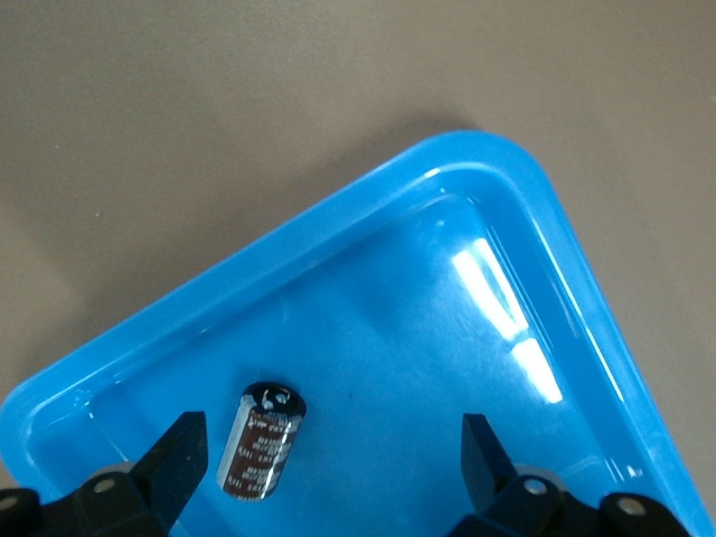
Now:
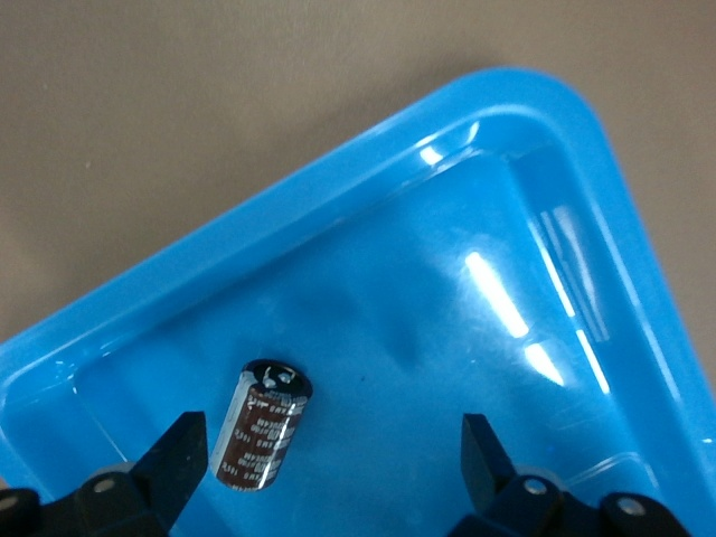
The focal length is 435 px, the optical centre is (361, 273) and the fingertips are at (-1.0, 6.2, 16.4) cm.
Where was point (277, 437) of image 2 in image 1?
[275, 452]
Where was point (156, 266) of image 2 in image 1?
[164, 307]
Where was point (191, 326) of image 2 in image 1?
[195, 353]
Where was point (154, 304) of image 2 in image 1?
[163, 339]
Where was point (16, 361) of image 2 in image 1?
[40, 394]
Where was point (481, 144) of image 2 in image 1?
[449, 189]
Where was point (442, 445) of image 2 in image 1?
[426, 453]
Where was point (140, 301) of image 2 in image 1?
[151, 336]
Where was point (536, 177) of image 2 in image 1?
[497, 217]
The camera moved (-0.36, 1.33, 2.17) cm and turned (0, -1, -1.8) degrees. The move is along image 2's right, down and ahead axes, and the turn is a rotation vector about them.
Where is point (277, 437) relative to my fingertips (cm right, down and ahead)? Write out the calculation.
Match in image 1: (275, 452)
Lens distortion: small
With the camera's turn undone = (275, 452) rotated by (0, 1, 1.8) degrees = (277, 449)
Parallax in y = 449 - 437 = 12 px
Pixels from centre = 449 - 273 = 176 px
Depth = (focal length * move down - pixels from centre * move ahead) / parallax = (435 * 1.33 - 176 * 2.17) / 12 = (578.55 - 381.92) / 12 = 196.63 / 12 = 16.4 cm
Right of the camera = (x - centre x) * depth / focal length = (277 - 361) * 16.4 / 435 = -3.2 cm
Down from the camera = (y - centre y) * depth / focal length = (437 - 273) * 16.4 / 435 = 6.2 cm
Offset = (right, down, depth) - fingertips = (-3.2, 6.2, 16.4) - (-1.0, 6.2, 16.4) = (-2.2, 0.0, 0.0) cm
Between the fingers? maybe
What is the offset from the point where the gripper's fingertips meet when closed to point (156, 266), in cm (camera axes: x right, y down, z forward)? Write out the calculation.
Match in image 1: (164, 307)
Lens distortion: small
With the camera's turn undone = (164, 307) rotated by (0, 1, 1.8) degrees = (172, 301)
Parallax in y = 301 - 266 = 35 px
Pixels from centre = 301 - 273 = 28 px
Depth = (focal length * move down - pixels from centre * move ahead) / parallax = (435 * 1.33 - 28 * 2.17) / 35 = (578.55 - 60.76) / 35 = 517.79 / 35 = 14.8 cm
Right of the camera = (x - centre x) * depth / focal length = (156 - 361) * 14.8 / 435 = -7.0 cm
Down from the camera = (y - centre y) * depth / focal length = (266 - 273) * 14.8 / 435 = -0.2 cm
Offset = (right, down, depth) - fingertips = (-7.0, -0.2, 14.8) - (-1.0, 6.2, 16.4) = (-6.0, -6.4, -1.6) cm
Between the fingers? no
